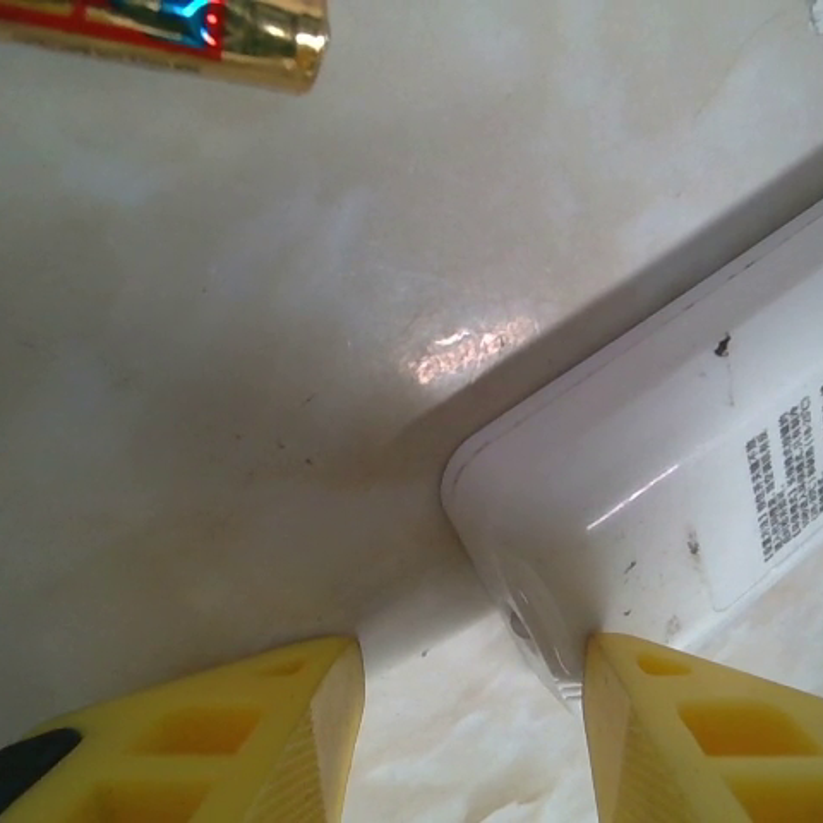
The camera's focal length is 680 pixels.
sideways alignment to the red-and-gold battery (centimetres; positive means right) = -2
